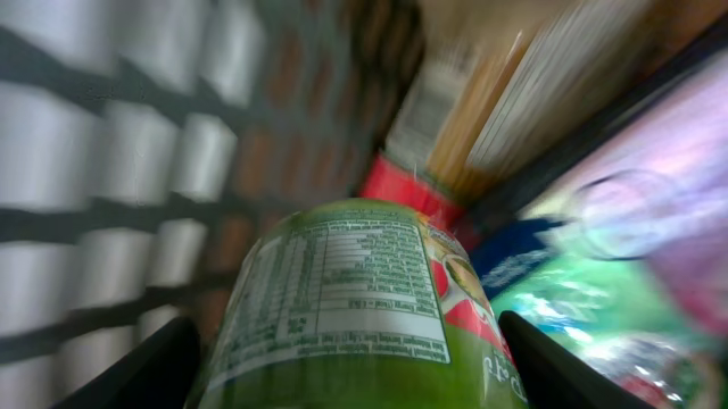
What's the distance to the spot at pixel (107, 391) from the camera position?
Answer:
approximately 61 mm
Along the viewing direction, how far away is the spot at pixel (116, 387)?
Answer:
approximately 62 mm
